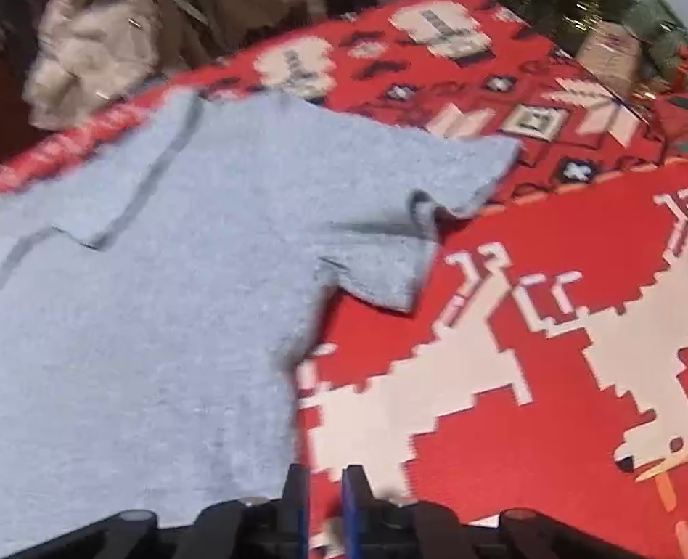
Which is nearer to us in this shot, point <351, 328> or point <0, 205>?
point <351, 328>
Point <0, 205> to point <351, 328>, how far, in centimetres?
about 37.3 centimetres
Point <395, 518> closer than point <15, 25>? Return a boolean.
true
